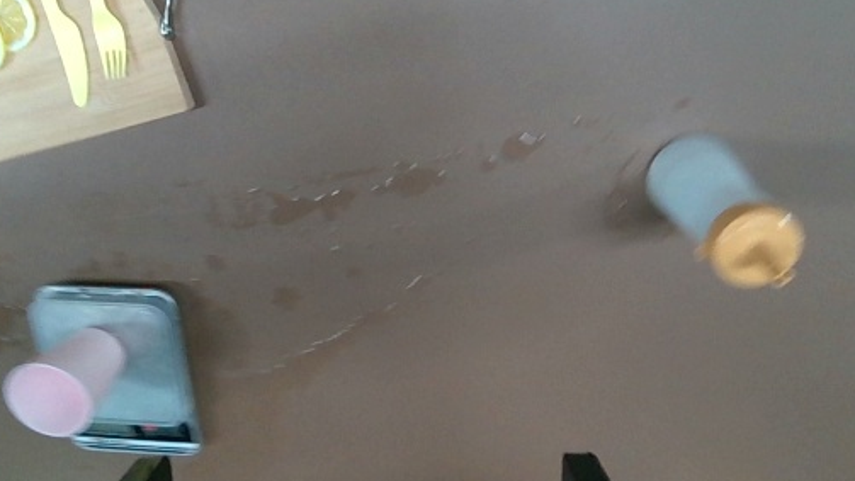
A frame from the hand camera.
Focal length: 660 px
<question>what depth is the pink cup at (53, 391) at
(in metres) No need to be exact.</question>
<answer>The estimated depth of the pink cup at (53, 391) from the camera is 0.57 m.</answer>
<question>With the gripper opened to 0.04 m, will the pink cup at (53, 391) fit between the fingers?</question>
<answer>no</answer>
